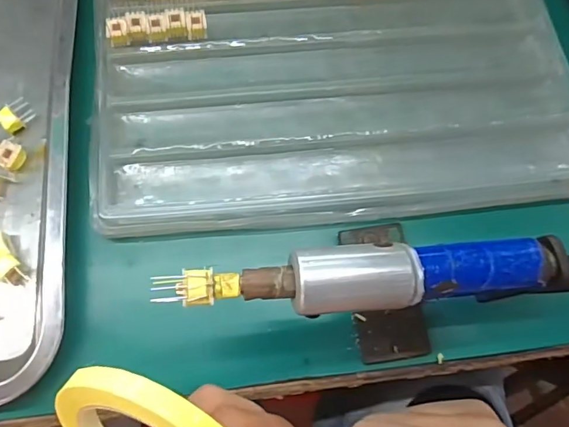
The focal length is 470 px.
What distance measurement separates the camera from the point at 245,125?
312 mm

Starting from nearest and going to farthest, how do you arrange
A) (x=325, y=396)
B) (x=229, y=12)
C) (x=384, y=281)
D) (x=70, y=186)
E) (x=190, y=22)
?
(x=384, y=281) → (x=70, y=186) → (x=190, y=22) → (x=229, y=12) → (x=325, y=396)

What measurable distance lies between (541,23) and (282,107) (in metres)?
0.200

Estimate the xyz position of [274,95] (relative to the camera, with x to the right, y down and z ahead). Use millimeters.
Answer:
(-8, -81, 316)

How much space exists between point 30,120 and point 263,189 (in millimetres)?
166

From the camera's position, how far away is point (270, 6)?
343 millimetres

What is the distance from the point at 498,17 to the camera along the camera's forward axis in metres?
0.359

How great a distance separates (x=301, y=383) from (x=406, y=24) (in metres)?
0.260

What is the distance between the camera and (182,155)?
290 millimetres

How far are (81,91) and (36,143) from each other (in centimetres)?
4.8

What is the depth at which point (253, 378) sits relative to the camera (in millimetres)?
284

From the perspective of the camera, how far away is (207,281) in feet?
0.554

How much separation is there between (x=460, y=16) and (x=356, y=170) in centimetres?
15.6

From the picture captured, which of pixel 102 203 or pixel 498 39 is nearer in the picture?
pixel 102 203

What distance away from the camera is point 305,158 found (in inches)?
12.11

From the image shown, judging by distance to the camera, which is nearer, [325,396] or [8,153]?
[8,153]

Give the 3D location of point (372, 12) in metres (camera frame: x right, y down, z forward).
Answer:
(0.064, -0.149, 0.341)

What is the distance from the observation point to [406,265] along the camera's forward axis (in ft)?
0.581

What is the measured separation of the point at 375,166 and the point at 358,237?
0.048 meters

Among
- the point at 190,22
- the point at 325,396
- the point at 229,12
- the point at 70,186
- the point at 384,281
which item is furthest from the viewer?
the point at 325,396

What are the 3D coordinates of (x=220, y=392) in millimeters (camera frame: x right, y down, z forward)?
(-30, 79, 213)

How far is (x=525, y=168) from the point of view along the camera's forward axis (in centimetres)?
32.1

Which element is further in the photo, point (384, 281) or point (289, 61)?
point (289, 61)
